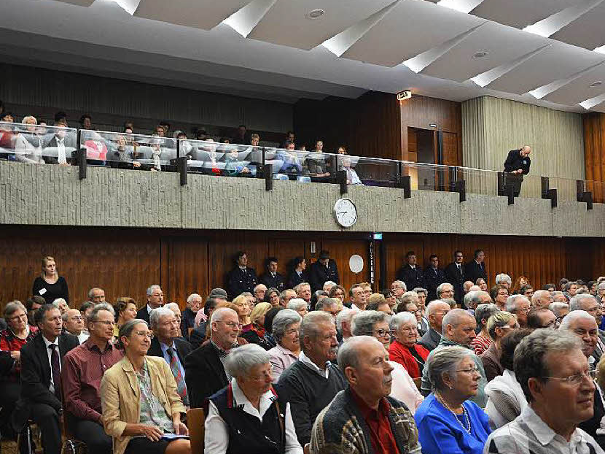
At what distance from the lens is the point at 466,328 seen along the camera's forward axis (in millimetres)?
4786

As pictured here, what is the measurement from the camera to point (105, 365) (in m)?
4.76

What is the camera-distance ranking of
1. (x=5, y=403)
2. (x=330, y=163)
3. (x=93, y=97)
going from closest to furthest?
(x=5, y=403)
(x=330, y=163)
(x=93, y=97)

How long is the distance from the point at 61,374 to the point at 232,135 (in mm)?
9577

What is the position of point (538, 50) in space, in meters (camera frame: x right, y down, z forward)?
(5.21, -3.89, 14.73)

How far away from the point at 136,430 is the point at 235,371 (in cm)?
106

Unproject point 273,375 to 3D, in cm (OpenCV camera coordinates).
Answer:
(-20, 103, 462)

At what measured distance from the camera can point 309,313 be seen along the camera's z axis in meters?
4.12

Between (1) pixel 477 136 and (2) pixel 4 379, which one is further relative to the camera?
(1) pixel 477 136

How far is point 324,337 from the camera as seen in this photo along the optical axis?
12.8ft

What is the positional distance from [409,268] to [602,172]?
8066mm

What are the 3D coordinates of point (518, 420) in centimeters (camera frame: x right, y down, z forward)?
(74, 66, 230)

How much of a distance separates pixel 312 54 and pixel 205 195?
14.8 feet

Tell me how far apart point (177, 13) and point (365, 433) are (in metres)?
9.51

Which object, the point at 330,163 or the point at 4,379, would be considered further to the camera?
the point at 330,163

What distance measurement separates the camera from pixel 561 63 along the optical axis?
15452 millimetres

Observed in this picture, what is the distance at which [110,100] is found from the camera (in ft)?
51.4

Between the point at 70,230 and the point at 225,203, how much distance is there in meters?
2.59

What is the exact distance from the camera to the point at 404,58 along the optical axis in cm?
1354

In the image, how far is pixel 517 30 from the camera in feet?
45.5

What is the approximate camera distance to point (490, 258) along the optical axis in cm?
1673

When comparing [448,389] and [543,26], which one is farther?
[543,26]

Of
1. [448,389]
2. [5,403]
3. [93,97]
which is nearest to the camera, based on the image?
[448,389]
